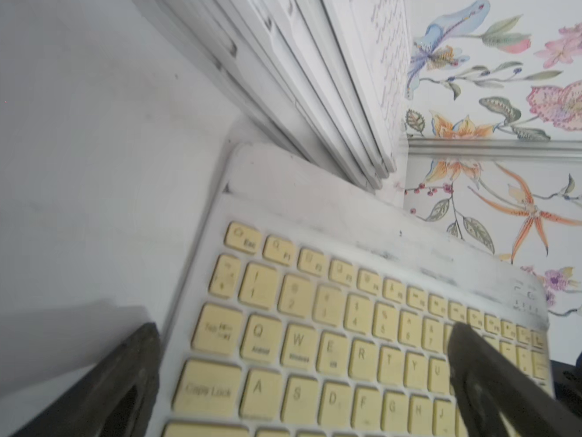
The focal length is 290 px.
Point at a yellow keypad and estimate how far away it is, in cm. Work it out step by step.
Pixel: (244, 239)
Edge pixels: (226, 232), (259, 243)
Span in the image = √((259 - 226)² + (243 - 232)²) = 35 px
Real span ≈ 1.4 cm
Depth = focal length × real span / span in the image = 290 × 1.4 / 35 = 11.6 cm
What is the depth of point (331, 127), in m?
0.172
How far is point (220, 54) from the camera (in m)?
0.105
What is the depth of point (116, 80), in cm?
8.1
